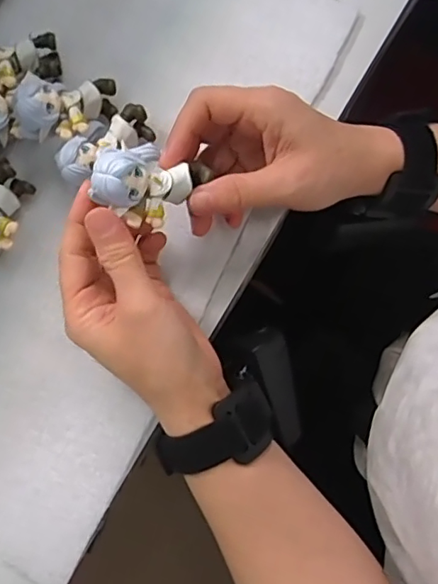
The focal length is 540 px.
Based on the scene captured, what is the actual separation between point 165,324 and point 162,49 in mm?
207

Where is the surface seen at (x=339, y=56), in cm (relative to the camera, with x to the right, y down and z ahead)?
(8.0, -15.6, 35.9)

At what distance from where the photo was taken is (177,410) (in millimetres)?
269

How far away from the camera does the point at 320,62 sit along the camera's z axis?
1.161ft

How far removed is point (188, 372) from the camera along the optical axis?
267 millimetres

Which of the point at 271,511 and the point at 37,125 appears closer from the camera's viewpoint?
the point at 271,511

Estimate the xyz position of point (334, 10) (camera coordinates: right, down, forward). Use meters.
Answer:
(0.077, -0.188, 0.362)

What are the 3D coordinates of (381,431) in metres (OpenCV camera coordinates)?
(0.098, 0.084, 0.325)

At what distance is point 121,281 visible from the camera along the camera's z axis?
0.849 ft

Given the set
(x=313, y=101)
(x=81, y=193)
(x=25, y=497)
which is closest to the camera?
(x=81, y=193)

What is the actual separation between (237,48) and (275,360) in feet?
0.679

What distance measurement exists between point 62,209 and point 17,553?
0.669ft

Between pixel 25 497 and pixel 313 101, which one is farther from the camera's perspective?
pixel 313 101

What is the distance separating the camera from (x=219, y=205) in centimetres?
29.1

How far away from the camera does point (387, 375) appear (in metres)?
0.456

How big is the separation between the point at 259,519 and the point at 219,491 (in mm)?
27

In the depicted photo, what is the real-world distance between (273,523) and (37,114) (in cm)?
26.1

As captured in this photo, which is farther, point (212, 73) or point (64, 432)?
point (212, 73)

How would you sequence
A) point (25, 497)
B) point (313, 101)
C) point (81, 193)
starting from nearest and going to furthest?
point (81, 193)
point (25, 497)
point (313, 101)

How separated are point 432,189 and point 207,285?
14.5 cm

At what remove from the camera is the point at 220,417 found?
0.277 m

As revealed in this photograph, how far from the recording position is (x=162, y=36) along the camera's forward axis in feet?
1.193

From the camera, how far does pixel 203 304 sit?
0.327 meters
